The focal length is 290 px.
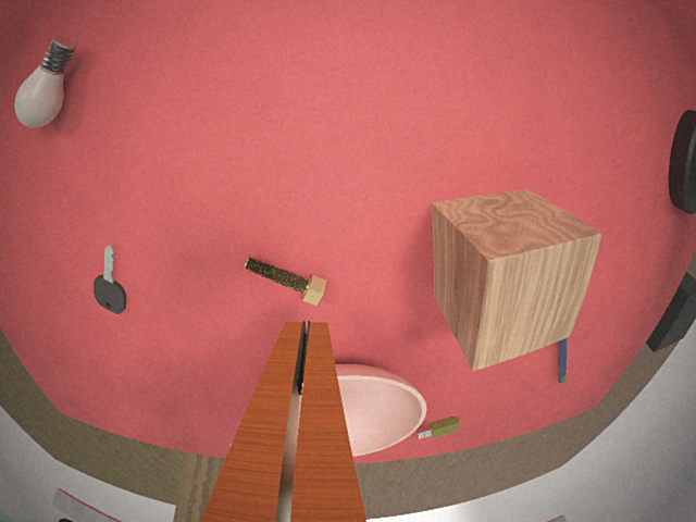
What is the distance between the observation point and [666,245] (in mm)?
159

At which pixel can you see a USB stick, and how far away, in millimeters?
[439, 427], 217 millimeters

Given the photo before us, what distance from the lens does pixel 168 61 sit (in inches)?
3.32

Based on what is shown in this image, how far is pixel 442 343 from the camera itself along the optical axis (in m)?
0.173

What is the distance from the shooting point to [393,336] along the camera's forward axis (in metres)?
0.165

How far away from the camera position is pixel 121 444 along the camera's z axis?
1584 millimetres

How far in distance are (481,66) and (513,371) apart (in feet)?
0.711

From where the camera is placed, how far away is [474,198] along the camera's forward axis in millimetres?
123

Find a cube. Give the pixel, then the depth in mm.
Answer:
[509, 272], 83 mm

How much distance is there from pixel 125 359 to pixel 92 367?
0.052 metres

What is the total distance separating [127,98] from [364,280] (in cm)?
14.2

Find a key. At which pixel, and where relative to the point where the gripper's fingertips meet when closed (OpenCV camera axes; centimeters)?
(109, 286), offset (-12.1, -1.0, 2.6)

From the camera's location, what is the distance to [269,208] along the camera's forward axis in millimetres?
121

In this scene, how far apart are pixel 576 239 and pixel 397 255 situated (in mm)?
81

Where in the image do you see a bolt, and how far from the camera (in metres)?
(306, 286), 0.132 metres

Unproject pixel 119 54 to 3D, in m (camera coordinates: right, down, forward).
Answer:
(-0.099, -0.089, 0.077)

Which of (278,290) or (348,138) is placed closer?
(348,138)

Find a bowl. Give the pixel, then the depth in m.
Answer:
(377,407), 0.194 m

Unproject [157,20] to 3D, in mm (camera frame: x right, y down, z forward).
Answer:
(-79, -99, 73)

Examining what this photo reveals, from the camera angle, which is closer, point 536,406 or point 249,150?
point 249,150

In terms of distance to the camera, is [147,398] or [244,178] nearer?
[244,178]

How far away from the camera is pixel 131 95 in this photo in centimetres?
8.8
